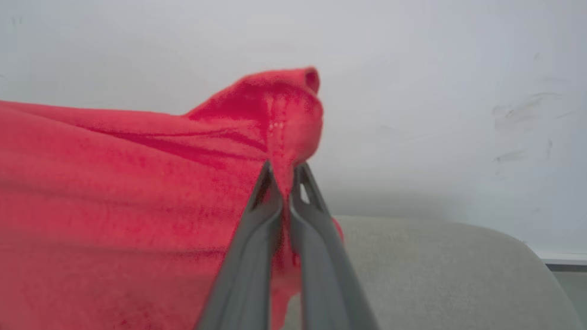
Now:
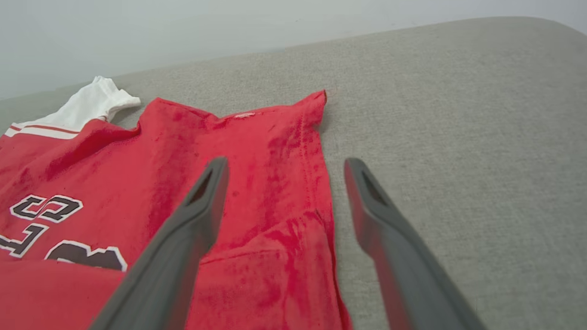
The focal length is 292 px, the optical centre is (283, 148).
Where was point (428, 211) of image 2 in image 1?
out of view
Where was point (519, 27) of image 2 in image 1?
[485, 273]
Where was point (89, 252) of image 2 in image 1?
out of view
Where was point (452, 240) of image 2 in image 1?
out of view
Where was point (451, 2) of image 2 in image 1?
[431, 172]
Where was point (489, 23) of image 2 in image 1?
[458, 258]
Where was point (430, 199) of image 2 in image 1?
out of view
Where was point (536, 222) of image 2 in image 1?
out of view
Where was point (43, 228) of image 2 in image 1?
out of view
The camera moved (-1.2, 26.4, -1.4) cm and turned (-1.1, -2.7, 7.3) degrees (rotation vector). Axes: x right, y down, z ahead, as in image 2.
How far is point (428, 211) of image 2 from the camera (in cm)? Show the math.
Match in image 1: out of view, so can't triangulate
Depth: about 18.5 cm
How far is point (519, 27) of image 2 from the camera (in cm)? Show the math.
Match in image 1: (485, 273)
Lens distortion: too large to triangulate
Depth: about 35.3 cm
